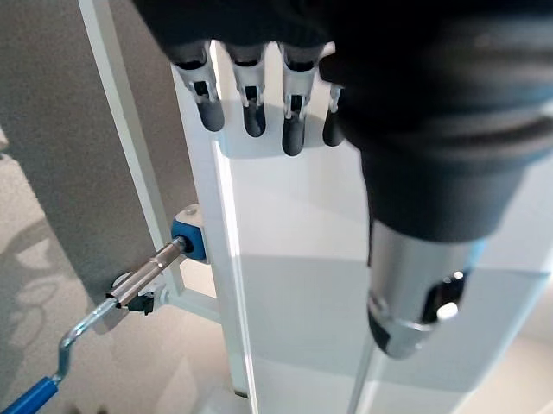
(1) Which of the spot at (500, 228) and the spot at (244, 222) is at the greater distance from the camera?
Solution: spot at (244, 222)
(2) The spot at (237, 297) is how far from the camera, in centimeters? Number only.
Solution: 25.6
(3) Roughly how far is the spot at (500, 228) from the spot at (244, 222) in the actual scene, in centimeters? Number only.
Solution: 16.2
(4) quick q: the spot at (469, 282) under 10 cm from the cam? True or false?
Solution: false
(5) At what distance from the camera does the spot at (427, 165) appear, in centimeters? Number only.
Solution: 5.2
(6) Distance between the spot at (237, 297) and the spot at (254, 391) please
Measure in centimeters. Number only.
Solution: 15.2
